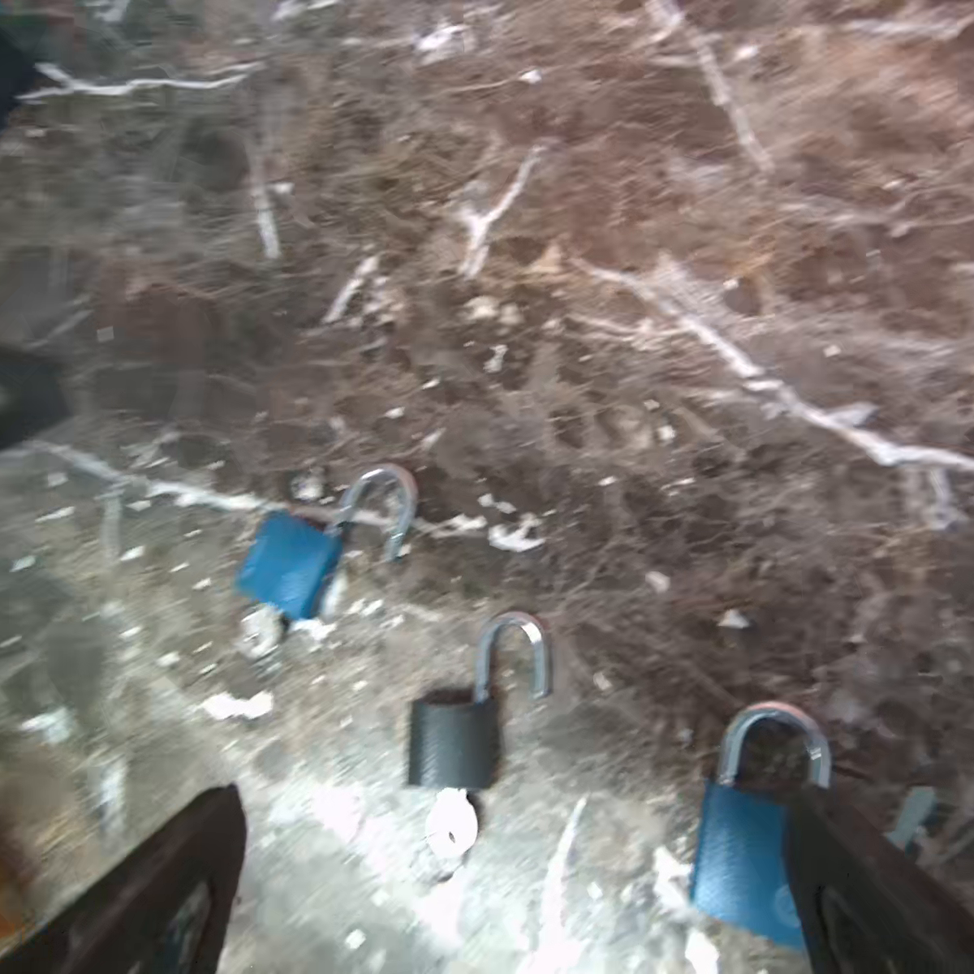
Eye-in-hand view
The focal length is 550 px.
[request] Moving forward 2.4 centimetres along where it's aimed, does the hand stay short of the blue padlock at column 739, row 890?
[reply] Yes.
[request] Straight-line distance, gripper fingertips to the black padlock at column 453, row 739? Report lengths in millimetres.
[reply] ~106 millimetres.
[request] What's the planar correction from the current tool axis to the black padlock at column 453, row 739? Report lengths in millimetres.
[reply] 18 millimetres to the left / 70 millimetres down.
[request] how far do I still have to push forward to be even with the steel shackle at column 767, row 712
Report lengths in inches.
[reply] ~2.6 inches.
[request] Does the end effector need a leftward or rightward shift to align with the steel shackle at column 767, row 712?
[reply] Right.
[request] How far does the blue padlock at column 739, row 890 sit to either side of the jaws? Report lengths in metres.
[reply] 0.070 metres to the right.
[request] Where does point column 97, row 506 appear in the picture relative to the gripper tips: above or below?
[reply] Above.
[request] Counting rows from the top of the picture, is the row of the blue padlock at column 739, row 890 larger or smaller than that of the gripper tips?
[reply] Larger.
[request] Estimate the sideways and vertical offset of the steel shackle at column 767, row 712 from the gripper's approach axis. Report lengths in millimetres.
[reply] 85 millimetres to the right / 47 millimetres down.
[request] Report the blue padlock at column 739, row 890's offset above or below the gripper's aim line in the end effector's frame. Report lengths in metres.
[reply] 0.082 metres down.
